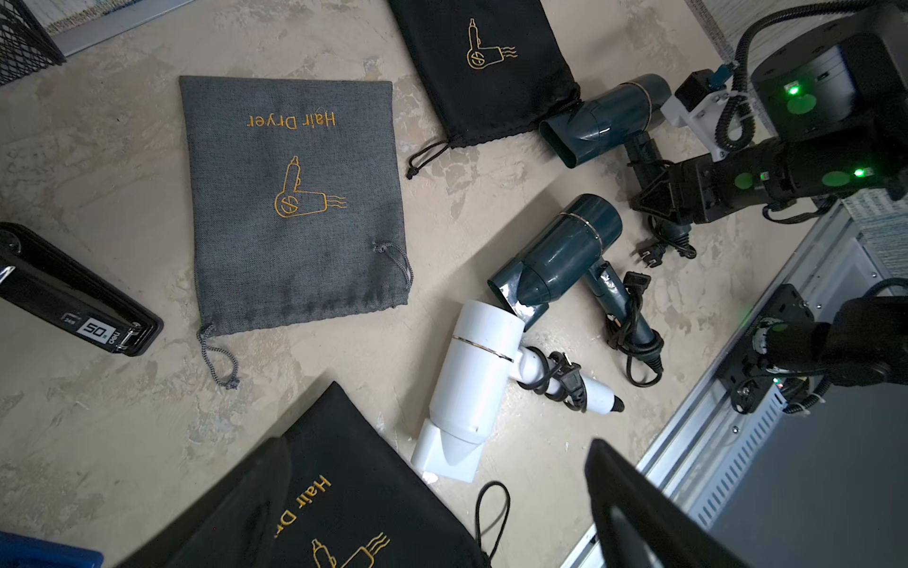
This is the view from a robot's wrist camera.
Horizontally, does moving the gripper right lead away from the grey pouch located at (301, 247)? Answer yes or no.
yes
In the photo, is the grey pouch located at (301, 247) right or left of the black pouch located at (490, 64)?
left
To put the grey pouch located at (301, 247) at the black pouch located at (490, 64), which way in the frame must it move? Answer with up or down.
up
